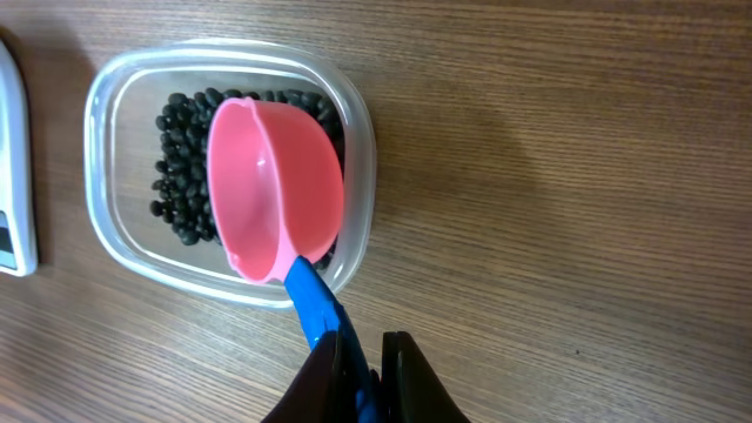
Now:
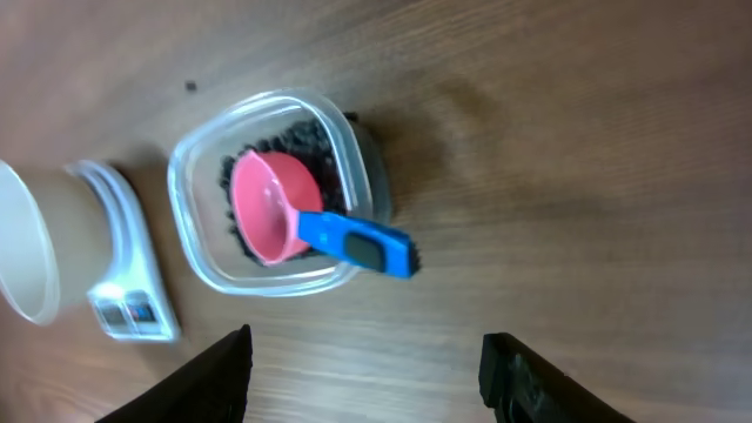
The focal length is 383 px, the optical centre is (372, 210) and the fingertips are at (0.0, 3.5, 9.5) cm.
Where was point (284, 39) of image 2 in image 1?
out of view
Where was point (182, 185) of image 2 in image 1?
[106, 111]
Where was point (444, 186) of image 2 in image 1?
[435, 222]
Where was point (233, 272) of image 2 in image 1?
[143, 238]
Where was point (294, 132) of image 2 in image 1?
[286, 99]
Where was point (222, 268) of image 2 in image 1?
[129, 230]
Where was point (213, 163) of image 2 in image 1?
[158, 97]
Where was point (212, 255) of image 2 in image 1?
[119, 210]
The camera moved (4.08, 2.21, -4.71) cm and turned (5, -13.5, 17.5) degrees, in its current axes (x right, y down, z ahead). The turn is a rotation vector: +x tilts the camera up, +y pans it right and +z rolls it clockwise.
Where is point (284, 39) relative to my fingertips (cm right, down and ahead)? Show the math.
Match in image 1: out of view, so can't triangulate
Depth ~ 29.3 cm
Right of the camera = (x - centre x) * depth / focal length = (284 - 372) * 29.3 / 383 = -6.7 cm
Down from the camera = (y - centre y) * depth / focal length = (39 - 210) * 29.3 / 383 = -13.1 cm
From the fingertips = (right, down, depth) - fingertips = (-6.7, -13.1, 29.3) - (0.0, 3.5, 9.5) = (-6.7, -16.6, 19.8) cm
Between the fingers? no
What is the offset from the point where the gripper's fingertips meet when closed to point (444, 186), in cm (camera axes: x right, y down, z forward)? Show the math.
Match in image 1: (435, 222)
Lens distortion: small
Corrected for the turn = (435, 222) rotated by (-5, 13.5, -17.5) degrees = (539, 222)
Parallax in x = 539 - 444 = 95 px
Pixels from centre = 539 - 372 = 167 px
Depth = (focal length * move right - pixels from centre * move ahead) / parallax = (383 * 4.08 - 167 * (-4.71)) / 95 = (1562.64 - (-786.57)) / 95 = 2349.21 / 95 = 24.7 cm
Right of the camera = (x - centre x) * depth / focal length = (444 - 372) * 24.7 / 383 = 4.6 cm
Down from the camera = (y - centre y) * depth / focal length = (186 - 210) * 24.7 / 383 = -1.5 cm
From the fingertips = (right, down, depth) - fingertips = (4.6, -1.5, 24.7) - (0.0, 3.5, 9.5) = (4.6, -5.0, 15.2) cm
Between the fingers? no
